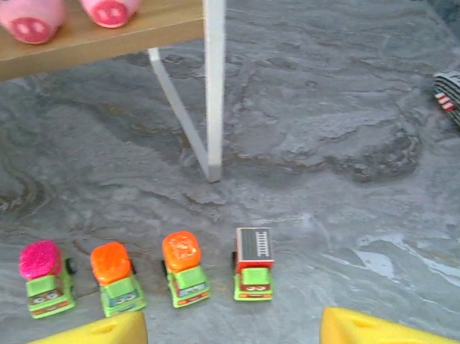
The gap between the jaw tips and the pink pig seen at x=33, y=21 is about 16.3 centimetres.
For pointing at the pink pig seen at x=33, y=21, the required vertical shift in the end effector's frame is up.
